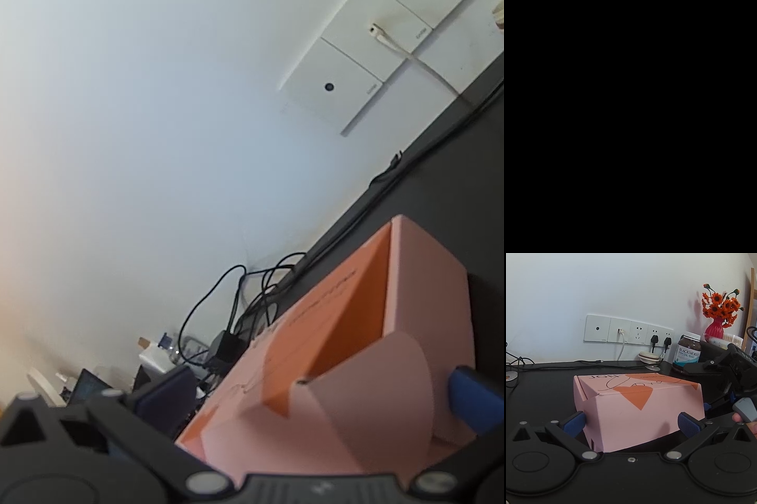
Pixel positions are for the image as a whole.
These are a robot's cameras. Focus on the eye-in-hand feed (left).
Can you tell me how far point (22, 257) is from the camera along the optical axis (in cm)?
85.5

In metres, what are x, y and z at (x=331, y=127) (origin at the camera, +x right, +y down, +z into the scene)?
(0.090, -0.147, 0.434)

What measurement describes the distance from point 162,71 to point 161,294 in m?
0.432

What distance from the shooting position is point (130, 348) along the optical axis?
3.062ft

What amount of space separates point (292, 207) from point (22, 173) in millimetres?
547

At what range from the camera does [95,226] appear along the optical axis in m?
0.685

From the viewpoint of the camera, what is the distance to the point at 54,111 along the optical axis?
1.803 feet

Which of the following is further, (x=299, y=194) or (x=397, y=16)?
(x=299, y=194)

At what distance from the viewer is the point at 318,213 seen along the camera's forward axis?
516 mm

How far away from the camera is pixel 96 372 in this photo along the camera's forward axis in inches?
43.05

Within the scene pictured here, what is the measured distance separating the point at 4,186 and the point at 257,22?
2.103 feet

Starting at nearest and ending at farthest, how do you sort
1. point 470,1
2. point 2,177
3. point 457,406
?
point 457,406, point 470,1, point 2,177

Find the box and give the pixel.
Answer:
(370,355)

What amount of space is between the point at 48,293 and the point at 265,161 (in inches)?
28.50

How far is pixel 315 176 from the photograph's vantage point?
483mm

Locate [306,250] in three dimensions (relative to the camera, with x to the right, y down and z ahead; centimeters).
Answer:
(8.0, -0.3, 56.3)

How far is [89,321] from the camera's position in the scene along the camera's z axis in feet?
3.019

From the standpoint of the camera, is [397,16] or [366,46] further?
[366,46]
